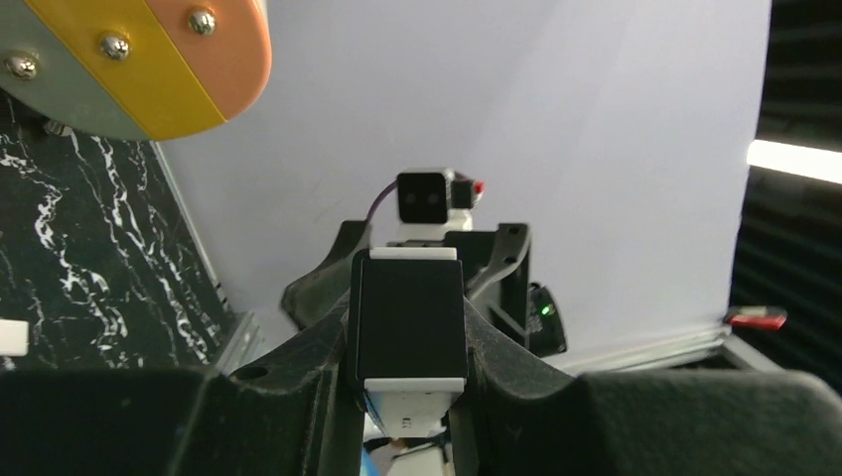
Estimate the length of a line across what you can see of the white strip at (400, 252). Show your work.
True size ≈ 1.8 cm
Opposite edges: (369, 252), (456, 253)
Size in the image = √((456 − 369)² + (253 − 252)²) = 87 px
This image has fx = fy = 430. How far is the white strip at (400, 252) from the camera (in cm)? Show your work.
Depth = focal length × true size ÷ size in the image = 430 × 1.8 ÷ 87 = 8.9 cm
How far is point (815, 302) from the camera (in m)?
2.383
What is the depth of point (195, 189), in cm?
71.1
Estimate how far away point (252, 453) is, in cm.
4.4
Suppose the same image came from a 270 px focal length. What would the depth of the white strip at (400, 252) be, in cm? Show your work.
Depth = focal length × true size ÷ size in the image = 270 × 1.8 ÷ 87 = 5.6 cm
